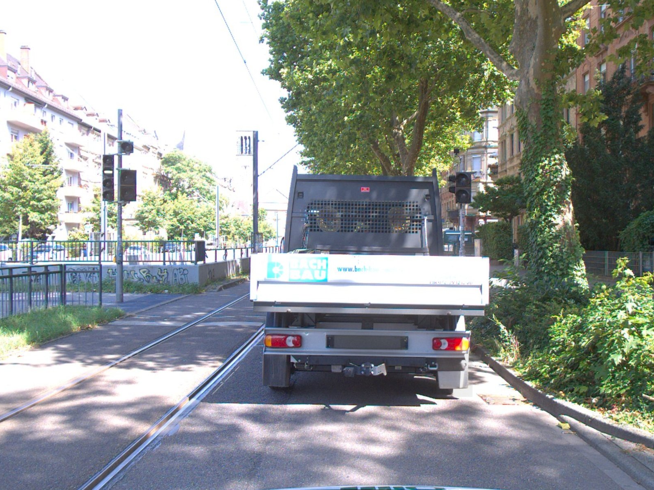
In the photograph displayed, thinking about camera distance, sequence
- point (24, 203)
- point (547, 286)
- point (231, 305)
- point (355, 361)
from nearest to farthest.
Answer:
point (355, 361), point (547, 286), point (231, 305), point (24, 203)

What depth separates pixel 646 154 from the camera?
24798 mm

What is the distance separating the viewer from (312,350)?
20.2 ft

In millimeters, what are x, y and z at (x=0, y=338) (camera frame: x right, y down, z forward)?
(-4578, 1248, 9497)

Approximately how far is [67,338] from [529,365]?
23.4ft

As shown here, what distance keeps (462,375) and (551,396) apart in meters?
1.22

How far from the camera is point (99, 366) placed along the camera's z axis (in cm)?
834

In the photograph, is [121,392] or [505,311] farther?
[505,311]

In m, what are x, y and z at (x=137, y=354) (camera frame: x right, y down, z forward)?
(-2.59, 1.44, 9.21)

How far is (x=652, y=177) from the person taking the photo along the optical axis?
79.9 ft

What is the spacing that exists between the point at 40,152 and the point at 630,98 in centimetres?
3844

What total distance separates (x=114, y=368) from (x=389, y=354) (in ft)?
12.9

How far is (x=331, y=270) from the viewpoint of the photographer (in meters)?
5.73

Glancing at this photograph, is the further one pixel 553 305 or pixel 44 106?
pixel 44 106

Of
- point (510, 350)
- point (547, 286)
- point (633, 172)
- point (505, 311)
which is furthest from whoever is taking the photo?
point (633, 172)

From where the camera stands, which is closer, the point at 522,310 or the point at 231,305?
the point at 522,310

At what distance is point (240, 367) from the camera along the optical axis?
8.14m

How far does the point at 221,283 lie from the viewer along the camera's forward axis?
21786 millimetres

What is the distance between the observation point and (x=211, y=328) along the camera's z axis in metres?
11.6

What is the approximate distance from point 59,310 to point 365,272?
8.94 metres

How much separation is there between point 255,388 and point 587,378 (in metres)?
3.23

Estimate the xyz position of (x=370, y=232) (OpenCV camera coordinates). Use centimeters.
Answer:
(53, -15, 813)

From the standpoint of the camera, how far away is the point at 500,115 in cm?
6282
